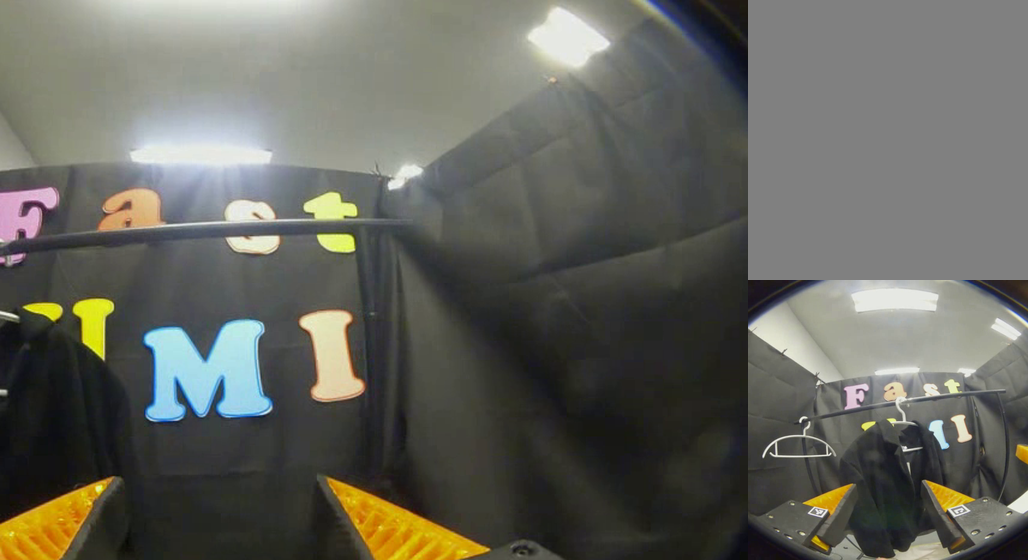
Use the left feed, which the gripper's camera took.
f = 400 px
Need to know how much deeper point (474, 337) is than point (498, 408).
11.7 cm
Compare point (45, 183) with point (251, 509): which one is closer to the camera?
Point (251, 509)
Can you measure point (365, 408) to point (474, 337)?
37.0 cm
Along the viewing direction, how far away is point (49, 269)?
84.8 cm
Give me the depth of point (108, 291).
90.6 cm
How far does the camera sit from point (365, 408)?
100.2 cm
